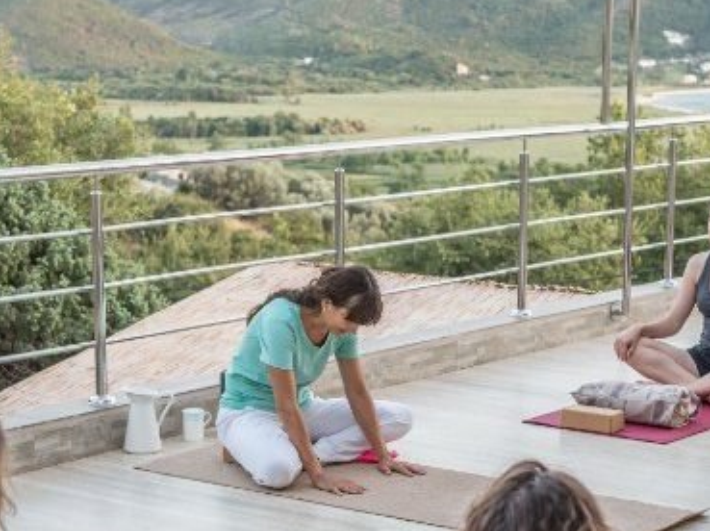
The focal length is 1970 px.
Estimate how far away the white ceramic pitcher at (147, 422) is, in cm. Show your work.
Edges: (148, 390), (147, 454)
Physical size ≈ 19.9 cm
Size in the image = √((148 - 147)² + (454 - 390)²) = 64 px
Distance from the camera = focal length × physical size / size in the image = 1970 × 19.9 / 64 = 612.5 cm
